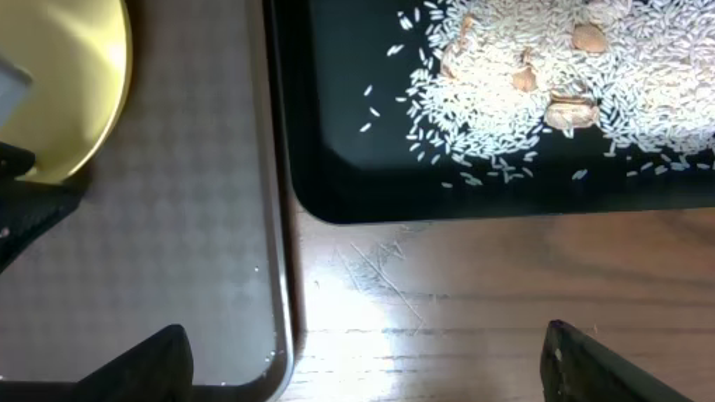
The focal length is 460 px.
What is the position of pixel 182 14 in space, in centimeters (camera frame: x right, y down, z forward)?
(-9.9, -10.6, 25.7)

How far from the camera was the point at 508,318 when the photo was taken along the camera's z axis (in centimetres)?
27.3

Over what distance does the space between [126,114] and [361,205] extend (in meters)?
0.15

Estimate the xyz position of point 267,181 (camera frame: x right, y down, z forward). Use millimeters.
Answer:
(-53, -12, 269)

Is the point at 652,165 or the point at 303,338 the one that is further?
the point at 303,338

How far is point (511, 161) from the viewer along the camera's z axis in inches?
9.92

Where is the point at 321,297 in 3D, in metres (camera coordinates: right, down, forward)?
(-0.022, 0.060, 0.284)

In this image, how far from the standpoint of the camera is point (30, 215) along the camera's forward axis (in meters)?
0.24

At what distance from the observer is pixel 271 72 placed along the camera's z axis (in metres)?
0.26

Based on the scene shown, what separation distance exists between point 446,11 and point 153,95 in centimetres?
17.5

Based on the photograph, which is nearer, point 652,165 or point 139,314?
point 652,165

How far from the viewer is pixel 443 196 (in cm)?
25.9

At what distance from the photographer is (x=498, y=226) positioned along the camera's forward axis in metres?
0.26

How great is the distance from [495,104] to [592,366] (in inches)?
7.61

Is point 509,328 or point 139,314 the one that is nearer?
point 509,328

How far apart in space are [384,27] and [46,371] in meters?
0.33

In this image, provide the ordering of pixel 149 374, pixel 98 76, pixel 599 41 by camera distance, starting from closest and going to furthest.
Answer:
1. pixel 149 374
2. pixel 599 41
3. pixel 98 76

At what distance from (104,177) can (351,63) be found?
16.9 cm

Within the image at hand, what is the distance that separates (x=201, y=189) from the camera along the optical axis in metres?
0.28

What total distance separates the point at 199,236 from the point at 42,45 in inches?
5.81

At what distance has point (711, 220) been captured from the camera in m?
0.25

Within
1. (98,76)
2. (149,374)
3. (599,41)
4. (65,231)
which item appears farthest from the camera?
(65,231)

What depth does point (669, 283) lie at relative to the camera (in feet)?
0.84
